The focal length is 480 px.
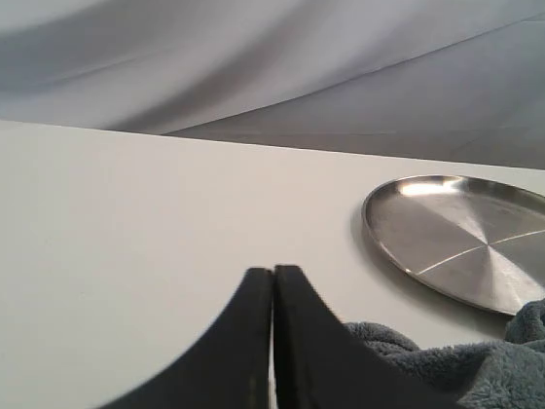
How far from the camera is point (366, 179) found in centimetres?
60.9

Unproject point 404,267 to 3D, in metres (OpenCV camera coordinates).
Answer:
(0.119, 0.056, 0.434)

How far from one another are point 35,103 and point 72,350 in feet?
2.94

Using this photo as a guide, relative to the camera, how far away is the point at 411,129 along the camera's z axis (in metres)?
1.17

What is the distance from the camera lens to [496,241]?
50.2cm

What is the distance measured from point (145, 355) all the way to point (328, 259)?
18.9 cm

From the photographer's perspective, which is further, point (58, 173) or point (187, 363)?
point (58, 173)

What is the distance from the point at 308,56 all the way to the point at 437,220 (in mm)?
679

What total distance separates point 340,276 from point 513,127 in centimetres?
92.1

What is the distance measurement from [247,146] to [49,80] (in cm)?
62.1

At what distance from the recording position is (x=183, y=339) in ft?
1.17

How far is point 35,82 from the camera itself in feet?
3.45

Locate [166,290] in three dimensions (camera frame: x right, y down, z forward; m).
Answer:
(-0.088, 0.072, 0.402)

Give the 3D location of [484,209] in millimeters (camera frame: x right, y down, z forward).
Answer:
(243, 6, 556)

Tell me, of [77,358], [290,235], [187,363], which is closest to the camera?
[187,363]

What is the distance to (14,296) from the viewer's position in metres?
0.39

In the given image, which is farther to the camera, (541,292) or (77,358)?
(541,292)

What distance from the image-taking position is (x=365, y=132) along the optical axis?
1183mm

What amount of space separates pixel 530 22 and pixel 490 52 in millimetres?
96

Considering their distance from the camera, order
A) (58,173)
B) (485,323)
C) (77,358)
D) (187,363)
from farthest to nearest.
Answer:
(58,173)
(485,323)
(77,358)
(187,363)

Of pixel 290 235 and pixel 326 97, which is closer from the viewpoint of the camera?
pixel 290 235

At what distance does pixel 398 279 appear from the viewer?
43.5cm

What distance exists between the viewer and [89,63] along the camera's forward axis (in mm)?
1050
